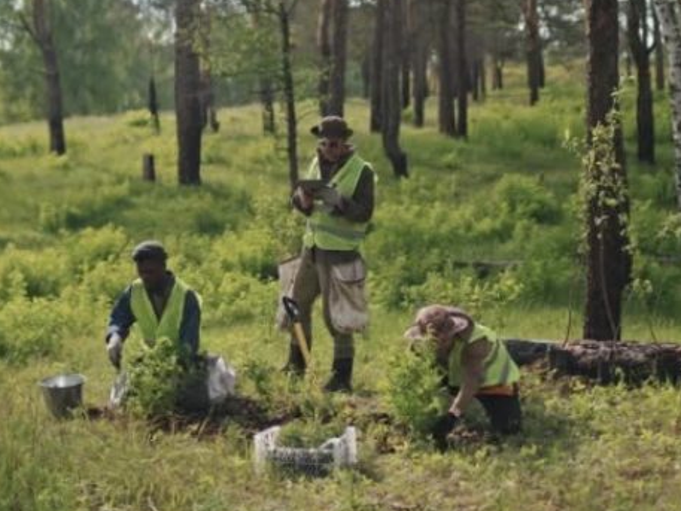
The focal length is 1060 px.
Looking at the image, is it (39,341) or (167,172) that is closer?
(39,341)

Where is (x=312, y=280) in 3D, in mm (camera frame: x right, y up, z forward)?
(-213, -190, 7929)

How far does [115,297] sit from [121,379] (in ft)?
17.6

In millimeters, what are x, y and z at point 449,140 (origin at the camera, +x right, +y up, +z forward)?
(2663, 2811, 25919)

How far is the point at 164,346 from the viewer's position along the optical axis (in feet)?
23.0

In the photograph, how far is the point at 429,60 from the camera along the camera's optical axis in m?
59.0

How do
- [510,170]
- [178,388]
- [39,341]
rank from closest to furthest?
[178,388] < [39,341] < [510,170]

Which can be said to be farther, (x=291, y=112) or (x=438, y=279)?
(x=291, y=112)

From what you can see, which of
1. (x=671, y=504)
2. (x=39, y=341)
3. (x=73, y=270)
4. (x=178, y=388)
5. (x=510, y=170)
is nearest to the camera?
(x=671, y=504)

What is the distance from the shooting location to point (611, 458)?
5.84m

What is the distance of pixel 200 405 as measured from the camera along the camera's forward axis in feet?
23.9

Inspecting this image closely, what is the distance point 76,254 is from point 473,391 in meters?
10.1

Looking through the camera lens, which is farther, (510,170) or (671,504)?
(510,170)

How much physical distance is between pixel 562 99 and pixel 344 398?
29.5 metres

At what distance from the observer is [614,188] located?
7.83 m

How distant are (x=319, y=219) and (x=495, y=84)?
48501mm

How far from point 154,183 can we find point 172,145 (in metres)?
7.14

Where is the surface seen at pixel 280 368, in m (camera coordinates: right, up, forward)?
(-0.47, -0.89, 8.34)

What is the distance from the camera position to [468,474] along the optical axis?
5779mm

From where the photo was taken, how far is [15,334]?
9975 millimetres

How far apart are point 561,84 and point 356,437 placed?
44439 millimetres

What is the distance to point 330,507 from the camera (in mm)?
5410

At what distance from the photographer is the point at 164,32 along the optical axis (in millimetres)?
48885
